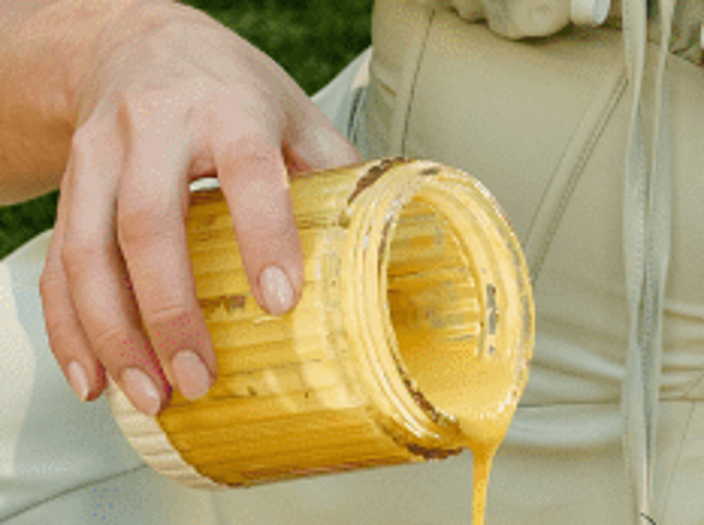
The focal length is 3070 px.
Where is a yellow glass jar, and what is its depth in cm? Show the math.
Pixel: (355, 333)
Edges: (143, 457), (515, 236)
Span in the image = √((515 - 143)² + (457 - 236)²) = 433 px
True span ≈ 12.7 cm
Distance = focal length × true span / span in the image = 3070 × 12.7 / 433 = 90.0 cm
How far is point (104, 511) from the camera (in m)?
1.286
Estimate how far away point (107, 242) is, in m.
0.899
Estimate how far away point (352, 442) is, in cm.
90.1
